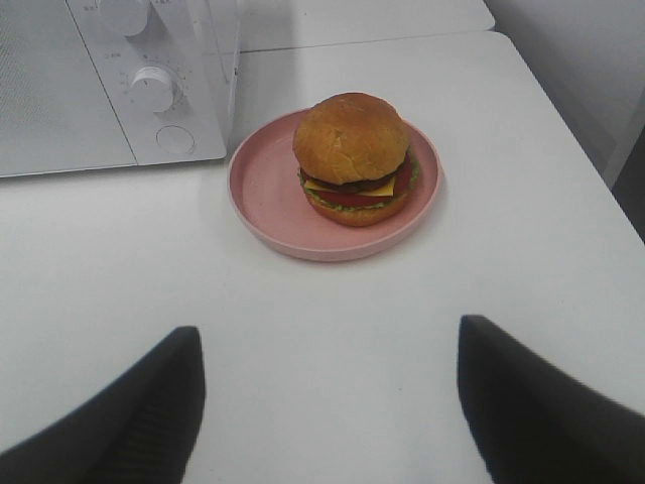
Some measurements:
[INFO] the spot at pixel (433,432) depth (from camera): 344 mm
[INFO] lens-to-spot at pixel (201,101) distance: 473 mm
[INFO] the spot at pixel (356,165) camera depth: 416 mm
